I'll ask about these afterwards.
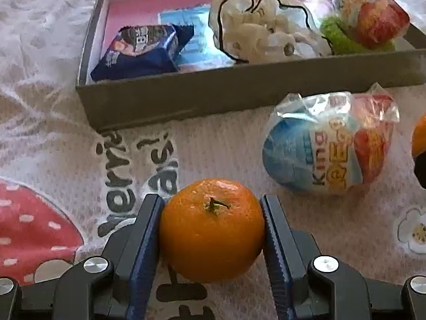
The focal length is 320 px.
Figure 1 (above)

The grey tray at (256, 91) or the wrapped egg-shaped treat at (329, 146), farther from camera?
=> Looks like the grey tray.
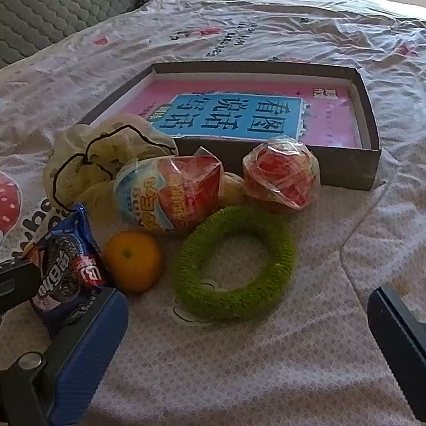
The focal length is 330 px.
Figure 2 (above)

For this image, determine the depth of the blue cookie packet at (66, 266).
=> Roughly 165 mm from the viewpoint.
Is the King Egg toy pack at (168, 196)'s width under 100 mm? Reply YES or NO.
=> YES
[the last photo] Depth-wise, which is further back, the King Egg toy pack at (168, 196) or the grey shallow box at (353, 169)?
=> The grey shallow box is more distant.
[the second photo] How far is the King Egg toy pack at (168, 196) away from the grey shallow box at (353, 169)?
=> Straight line: 149 mm.
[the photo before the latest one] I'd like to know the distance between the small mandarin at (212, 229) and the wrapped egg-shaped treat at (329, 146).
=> My estimate is 72 mm.
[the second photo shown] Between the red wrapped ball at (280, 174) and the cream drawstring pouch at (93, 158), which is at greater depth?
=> The cream drawstring pouch, by depth.
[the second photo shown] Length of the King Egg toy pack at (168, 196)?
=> About 72 mm.
